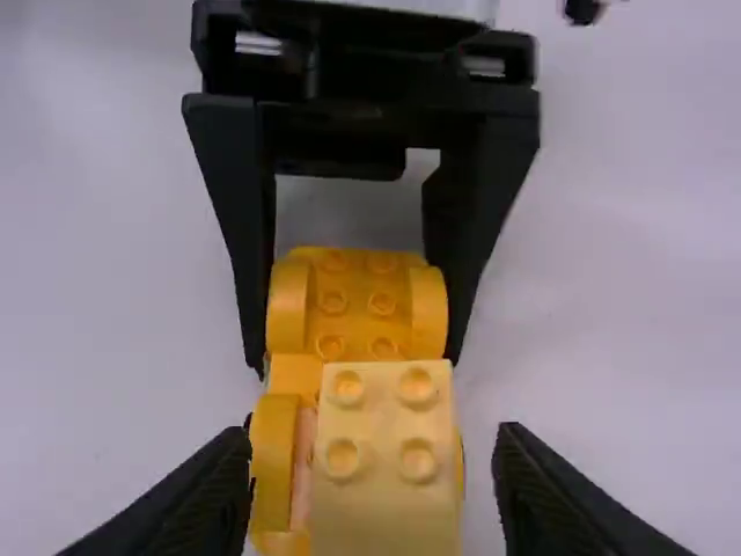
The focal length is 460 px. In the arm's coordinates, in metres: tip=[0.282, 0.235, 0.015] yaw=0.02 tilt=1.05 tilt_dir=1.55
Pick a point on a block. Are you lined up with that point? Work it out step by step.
Block: at (384, 463)
Where the gripper would land if lowered vertically: (372, 460)
Gap right in the picture ≈ 0.003 m
Gap up in the picture ≈ 0.000 m
Picture right, in the arm's axes = (cos(yaw), sin(yaw)) = (cos(0.02), sin(0.02)) = (1.000, 0.020)
Picture up, in the arm's axes = (-sin(yaw), cos(yaw)) = (-0.020, 1.000)
Move = gap right × picture right + gap up × picture up = 0.003 × (1.000, 0.020) + 0.000 × (-0.020, 1.000) = (0.003, 0.000) m
New position = tip + move = (0.282, 0.235) + (0.003, 0.000) = (0.285, 0.235) m
Length of the move = √(0.003² + 0.000²) = 0.003 m
Lined up (within 0.02 m)? 0.003 < 0.02, so yes
